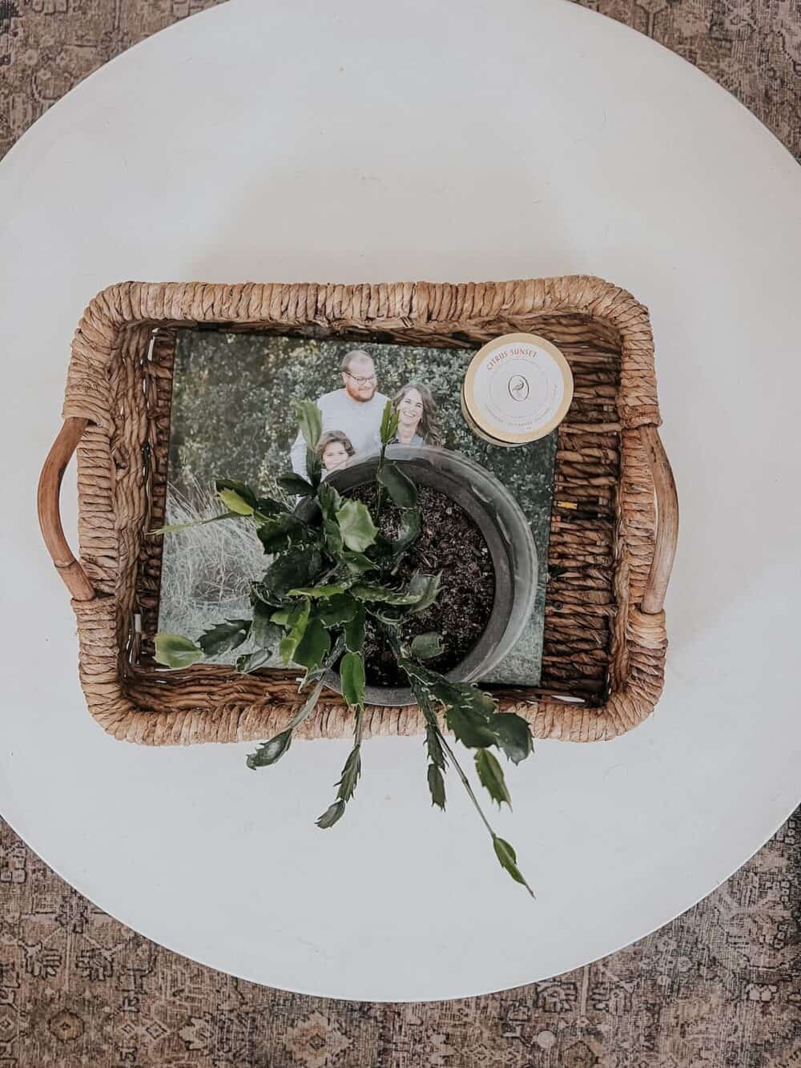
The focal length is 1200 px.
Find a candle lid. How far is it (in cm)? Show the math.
Pixel: (517, 388)
Edge pixels: (477, 432), (556, 346)
Size in pixels = √((556 - 477)² + (432 - 346)²) = 117 px
Physical size ≈ 8.2 cm
Depth = focal length · physical size / size in pixels = 1200 · 8.2 / 117 = 84.1 cm
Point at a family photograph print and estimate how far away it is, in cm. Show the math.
Pixel: (271, 442)
Edge pixels: (171, 455), (553, 452)
Size in pixels = √((553 - 171)² + (455 - 452)²) = 382 px
Physical size ≈ 28.6 cm
Depth = focal length · physical size / size in pixels = 1200 · 28.6 / 382 = 89.8 cm
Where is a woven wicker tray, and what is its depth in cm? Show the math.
Pixel: (419, 314)
Edge pixels: (38, 497), (675, 497)
Size in pixels = 675 - 38 = 637 px
Physical size ≈ 44.9 cm
Depth = focal length · physical size / size in pixels = 1200 · 44.9 / 637 = 84.6 cm
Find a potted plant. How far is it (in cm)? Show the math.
Pixel: (384, 602)
Edge pixels: (299, 405), (530, 892)
Size in pixels = √((530 - 299)² + (892 - 405)²) = 539 px
Physical size ≈ 33.0 cm
Depth = focal length · physical size / size in pixels = 1200 · 33.0 / 539 = 73.5 cm
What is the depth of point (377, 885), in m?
0.882
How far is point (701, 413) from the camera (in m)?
0.883
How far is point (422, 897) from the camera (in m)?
0.880
